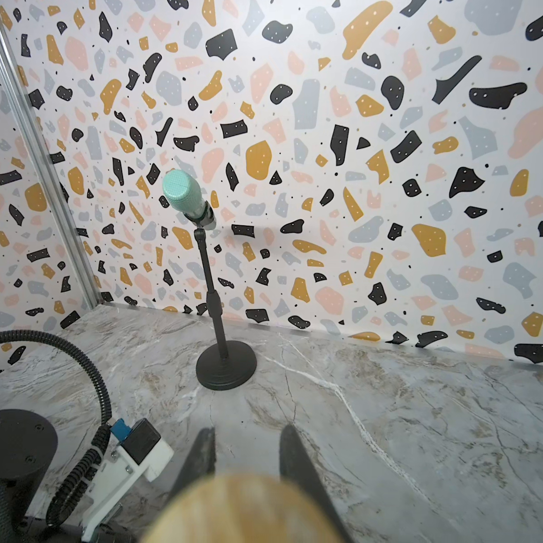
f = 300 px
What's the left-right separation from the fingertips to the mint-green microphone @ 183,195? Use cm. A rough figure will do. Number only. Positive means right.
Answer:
-8
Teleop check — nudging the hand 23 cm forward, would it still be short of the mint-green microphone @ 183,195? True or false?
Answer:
true
